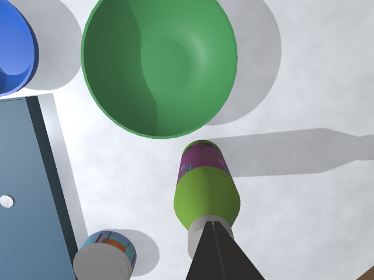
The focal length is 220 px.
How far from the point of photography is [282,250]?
0.328m

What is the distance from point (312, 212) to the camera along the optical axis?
311 mm

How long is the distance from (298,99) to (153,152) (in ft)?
0.659

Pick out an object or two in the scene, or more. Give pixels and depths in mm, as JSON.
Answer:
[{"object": "bottle", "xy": [204, 191], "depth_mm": 163}, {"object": "can", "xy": [105, 257], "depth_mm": 299}, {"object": "bowl", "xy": [159, 63], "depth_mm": 265}, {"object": "coin", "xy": [6, 201], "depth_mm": 317}]

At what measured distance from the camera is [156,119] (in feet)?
0.867

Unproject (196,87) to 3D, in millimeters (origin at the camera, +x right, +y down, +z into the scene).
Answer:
(11, -65, 267)

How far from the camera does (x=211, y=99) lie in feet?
0.818

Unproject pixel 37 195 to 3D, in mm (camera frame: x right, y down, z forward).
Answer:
(-218, 81, 315)

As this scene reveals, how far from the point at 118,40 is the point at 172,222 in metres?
0.257

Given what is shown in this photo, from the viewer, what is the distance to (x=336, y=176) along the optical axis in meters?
0.296

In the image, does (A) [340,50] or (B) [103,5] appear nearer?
(B) [103,5]

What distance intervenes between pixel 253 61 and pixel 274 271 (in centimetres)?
31.4

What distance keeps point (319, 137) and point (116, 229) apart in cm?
31.7

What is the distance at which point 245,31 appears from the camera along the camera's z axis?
0.843 feet

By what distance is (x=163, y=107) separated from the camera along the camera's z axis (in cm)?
27.3

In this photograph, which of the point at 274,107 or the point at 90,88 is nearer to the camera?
the point at 90,88

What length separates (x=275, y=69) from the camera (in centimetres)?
26.6

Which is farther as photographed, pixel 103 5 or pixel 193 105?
pixel 193 105
